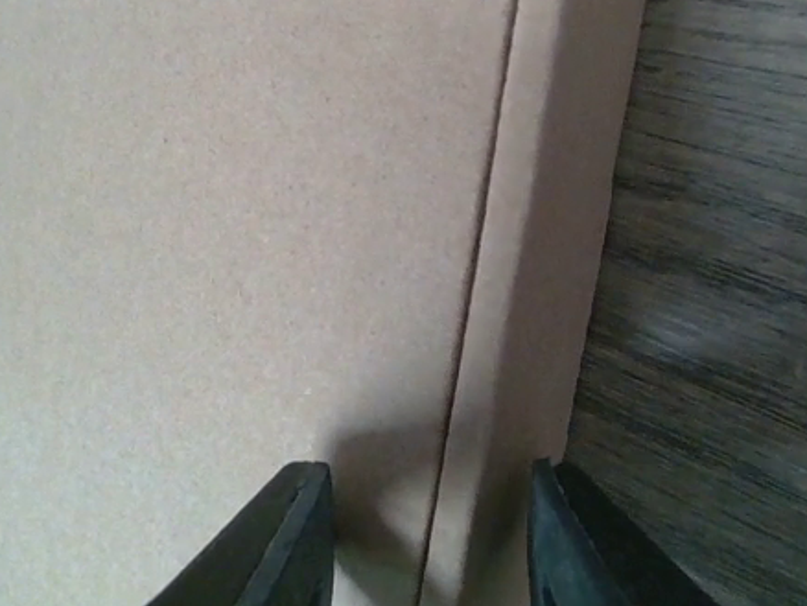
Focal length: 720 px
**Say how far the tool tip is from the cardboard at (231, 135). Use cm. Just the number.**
6

